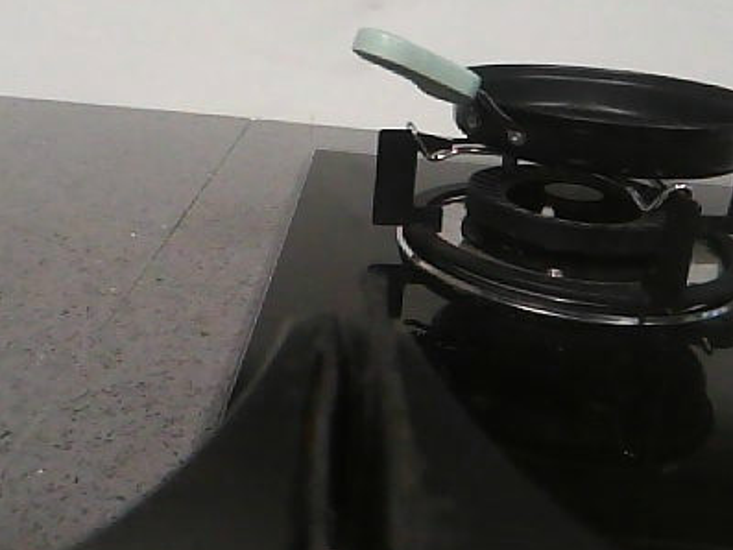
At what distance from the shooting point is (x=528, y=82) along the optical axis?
1.738ft

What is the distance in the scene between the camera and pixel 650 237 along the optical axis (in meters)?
0.42

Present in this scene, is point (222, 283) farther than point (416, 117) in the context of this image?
No

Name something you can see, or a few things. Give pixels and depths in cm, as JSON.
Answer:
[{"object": "pale handle", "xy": [412, 65], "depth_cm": 36.0}]

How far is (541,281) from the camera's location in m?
0.41

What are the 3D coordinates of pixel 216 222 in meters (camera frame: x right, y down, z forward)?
(-0.084, -0.030, 0.507)

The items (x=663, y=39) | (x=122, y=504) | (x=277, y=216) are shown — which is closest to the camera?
(x=122, y=504)

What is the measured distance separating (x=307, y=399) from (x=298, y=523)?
0.03 meters

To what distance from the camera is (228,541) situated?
0.07 metres

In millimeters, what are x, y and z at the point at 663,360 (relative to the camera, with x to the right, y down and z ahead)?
(121, 34, 380)

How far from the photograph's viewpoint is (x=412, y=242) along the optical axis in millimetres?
460

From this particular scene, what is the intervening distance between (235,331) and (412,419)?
295 millimetres

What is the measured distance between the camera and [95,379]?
337 millimetres

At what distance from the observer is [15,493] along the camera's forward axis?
27.4cm

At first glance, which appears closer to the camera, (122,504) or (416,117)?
(122,504)

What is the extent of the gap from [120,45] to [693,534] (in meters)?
0.59

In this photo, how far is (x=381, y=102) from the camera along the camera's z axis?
735 millimetres

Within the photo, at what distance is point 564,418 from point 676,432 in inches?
1.52
